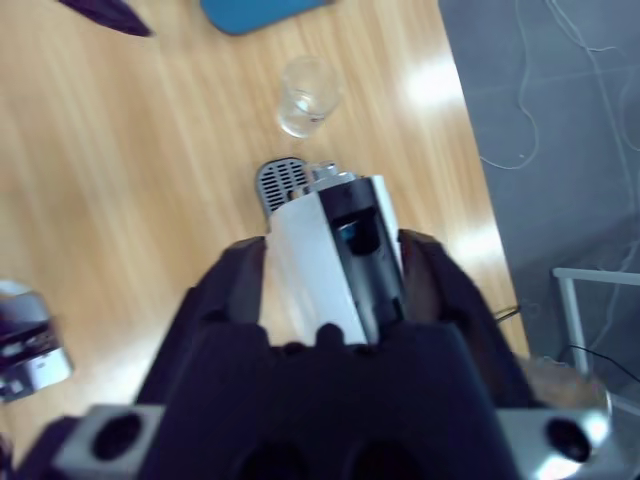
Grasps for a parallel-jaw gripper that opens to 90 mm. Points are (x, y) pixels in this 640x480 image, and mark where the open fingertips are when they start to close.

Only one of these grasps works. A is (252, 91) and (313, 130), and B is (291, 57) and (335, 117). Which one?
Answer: B

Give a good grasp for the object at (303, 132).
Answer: [[275, 79], [336, 117]]

